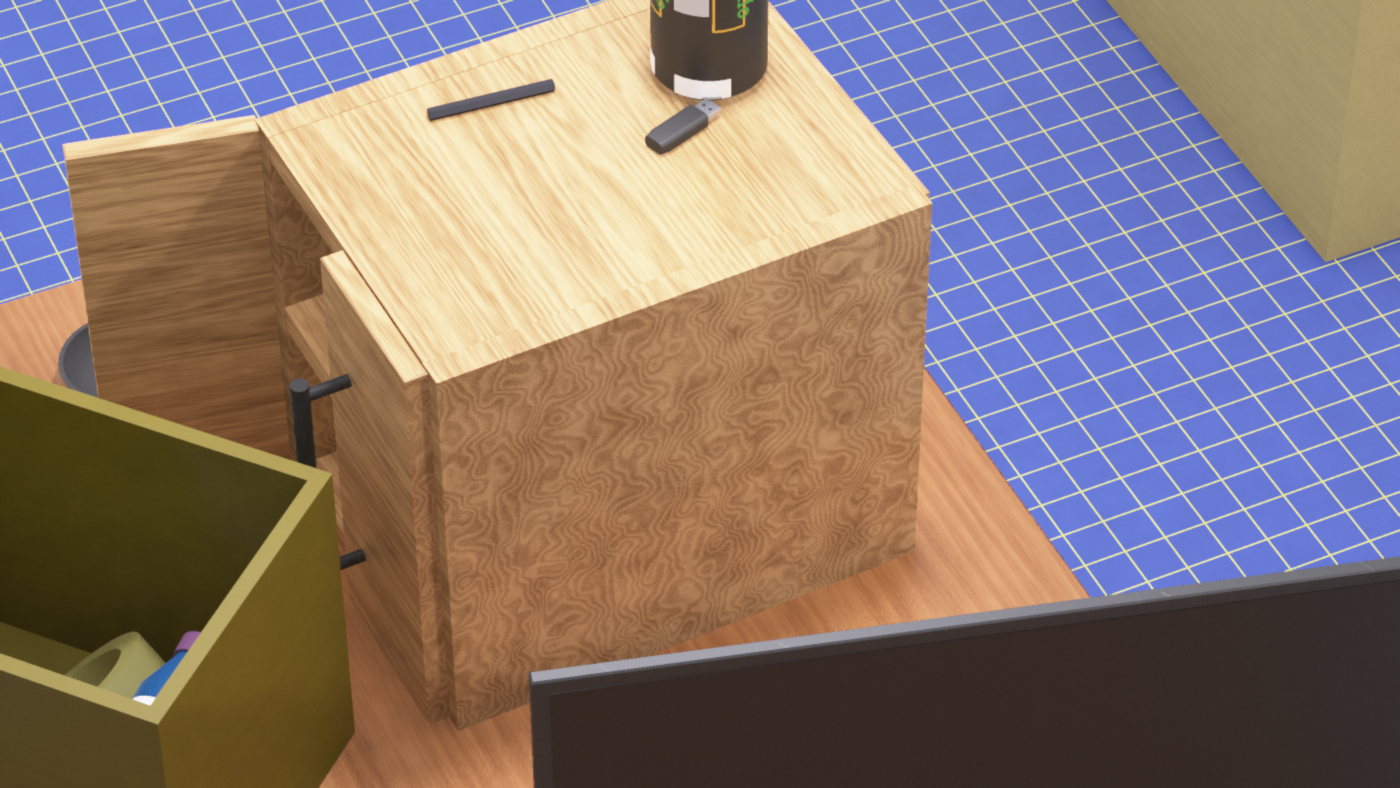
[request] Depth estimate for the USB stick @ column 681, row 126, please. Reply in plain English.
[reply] The estimated depth of the USB stick @ column 681, row 126 from the camera is 2.46 meters.
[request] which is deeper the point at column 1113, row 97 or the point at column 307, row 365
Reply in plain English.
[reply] Between the point at column 1113, row 97 and the point at column 307, row 365, the greater distance from the camera belongs to the point at column 1113, row 97.
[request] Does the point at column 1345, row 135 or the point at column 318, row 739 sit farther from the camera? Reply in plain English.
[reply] Of the pair the point at column 1345, row 135 and the point at column 318, row 739, the one farther out is the point at column 1345, row 135.
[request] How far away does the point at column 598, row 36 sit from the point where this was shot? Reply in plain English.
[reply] The distance from the camera to the point at column 598, row 36 is 2.53 meters.
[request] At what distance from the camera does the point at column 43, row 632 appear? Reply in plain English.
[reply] In camera coordinates, the point at column 43, row 632 has a depth of 2.57 meters.
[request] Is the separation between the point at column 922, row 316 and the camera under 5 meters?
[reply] yep
